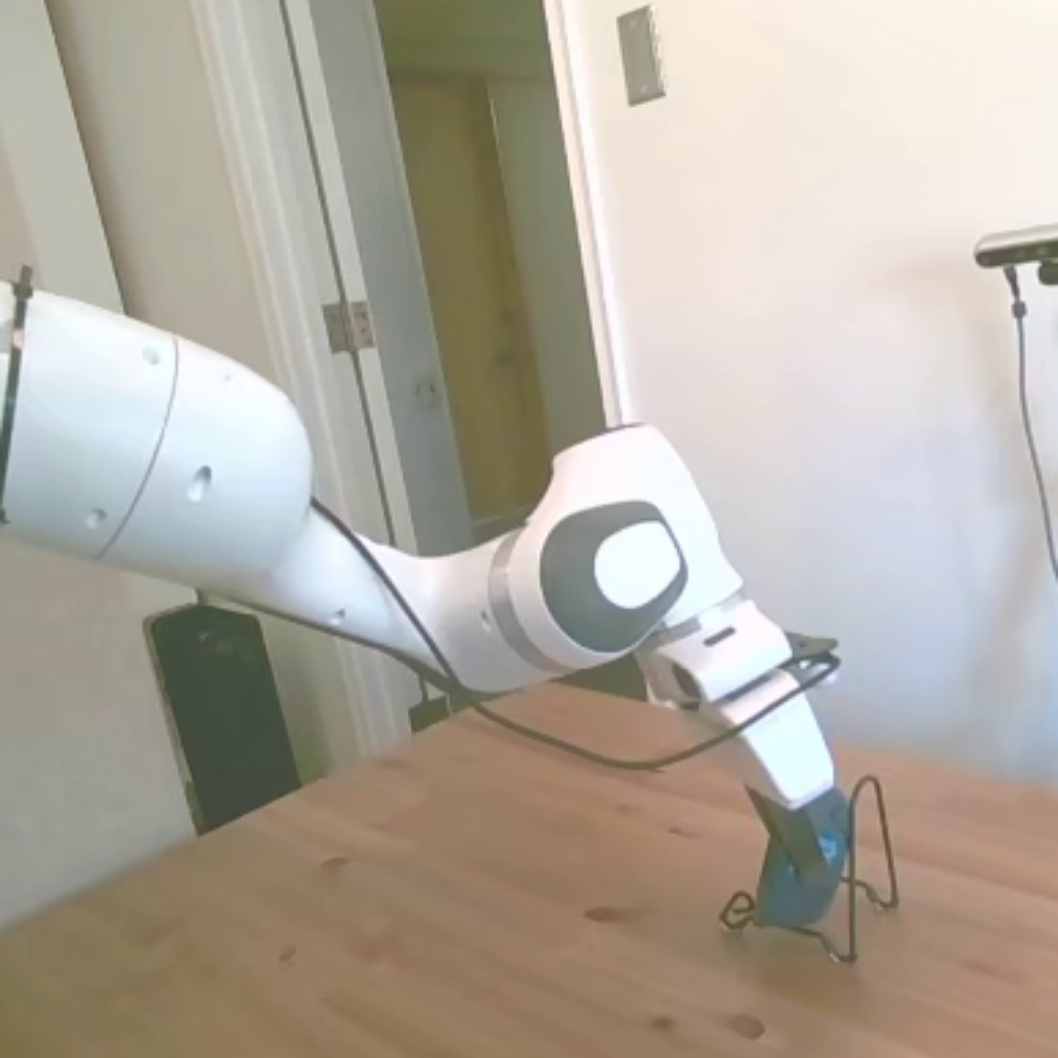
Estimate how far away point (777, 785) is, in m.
0.640
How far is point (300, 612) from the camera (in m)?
0.604
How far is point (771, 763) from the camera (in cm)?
63.9
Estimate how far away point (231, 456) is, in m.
0.466
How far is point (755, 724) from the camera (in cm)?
64.1
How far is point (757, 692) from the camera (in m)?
0.650
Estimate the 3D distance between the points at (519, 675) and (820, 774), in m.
0.192
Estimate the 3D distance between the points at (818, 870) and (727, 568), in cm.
22.0
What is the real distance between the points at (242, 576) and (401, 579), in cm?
15.8
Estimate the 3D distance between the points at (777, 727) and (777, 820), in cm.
11.1
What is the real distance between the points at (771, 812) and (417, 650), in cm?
25.7
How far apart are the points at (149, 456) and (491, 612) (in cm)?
22.2
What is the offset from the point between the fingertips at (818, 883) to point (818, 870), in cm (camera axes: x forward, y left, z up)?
-1.1, 0.1, 1.3
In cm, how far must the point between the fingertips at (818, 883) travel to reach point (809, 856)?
2.9
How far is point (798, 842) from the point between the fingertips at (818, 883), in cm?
4.2
